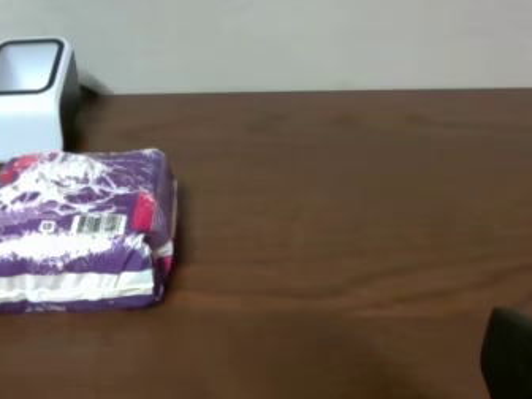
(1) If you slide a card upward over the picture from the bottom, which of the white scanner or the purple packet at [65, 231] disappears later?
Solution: The white scanner.
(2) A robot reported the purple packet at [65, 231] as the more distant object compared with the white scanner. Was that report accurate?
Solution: No.
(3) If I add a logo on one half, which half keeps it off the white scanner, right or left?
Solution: Right.
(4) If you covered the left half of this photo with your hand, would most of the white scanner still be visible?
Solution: No.
